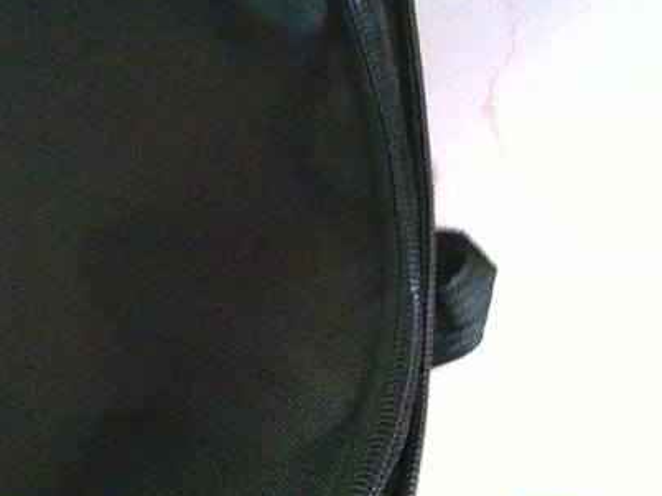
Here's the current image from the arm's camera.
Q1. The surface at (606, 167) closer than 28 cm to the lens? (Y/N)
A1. Y

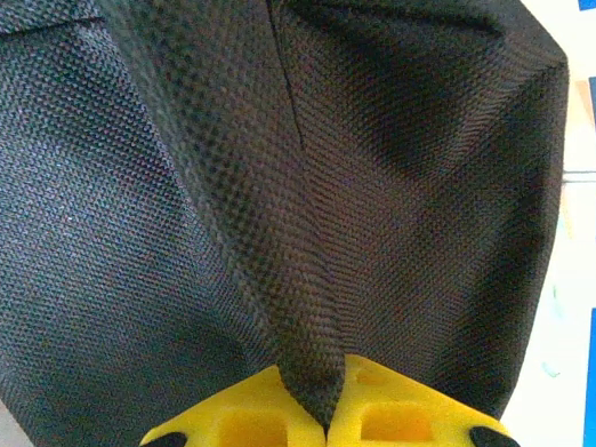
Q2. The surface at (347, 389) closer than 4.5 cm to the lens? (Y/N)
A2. N

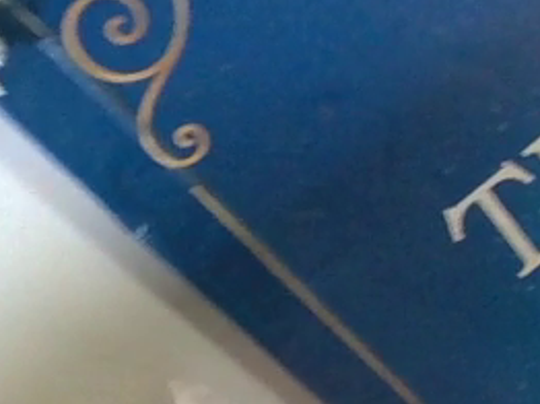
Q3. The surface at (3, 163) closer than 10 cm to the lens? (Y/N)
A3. Y

